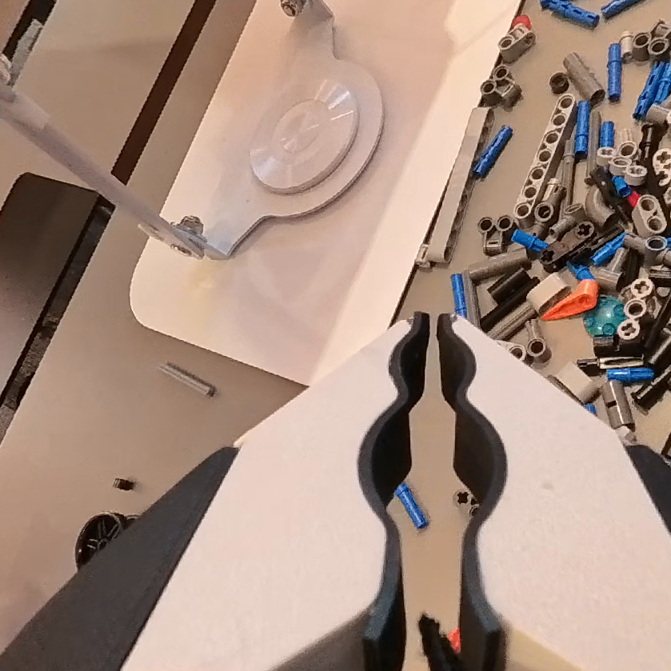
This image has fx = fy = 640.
(1) From the viewpoint of this shot, is the spot at (445, 431) under 20 cm away?
Solution: no
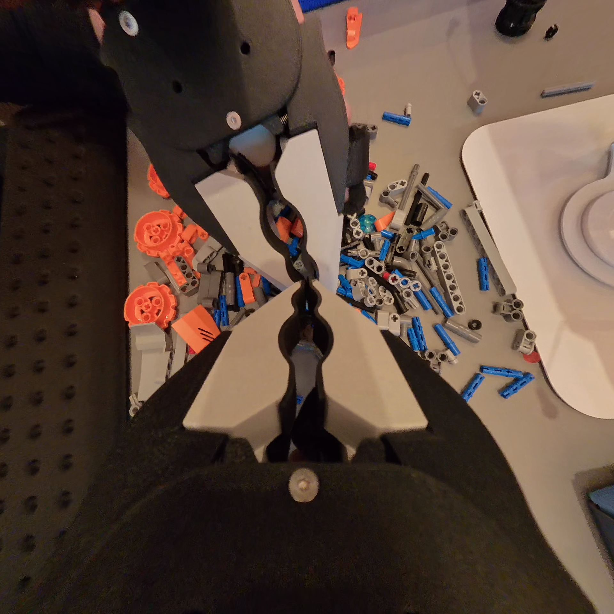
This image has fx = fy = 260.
(2) From the viewpoint of this shot, is the black perforated mat at (50, 299) under 27 cm away?
Solution: yes
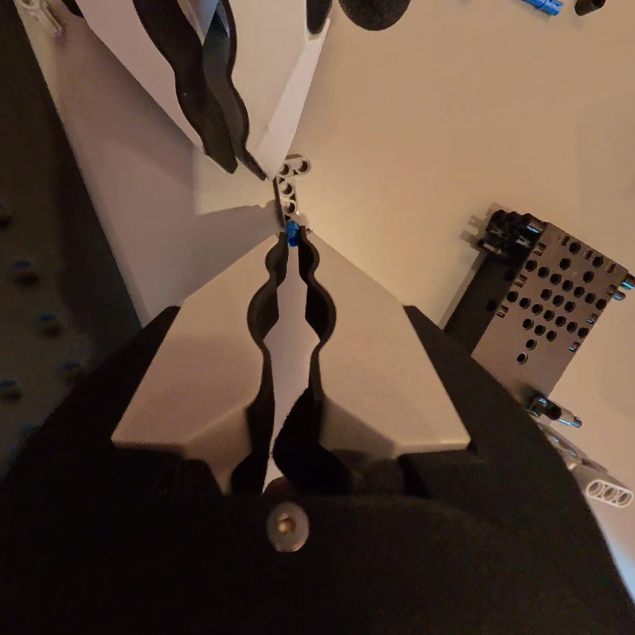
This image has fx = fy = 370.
(3) From the viewpoint of this shot, is the spot at (231, 353) under 20 cm away?
Solution: yes
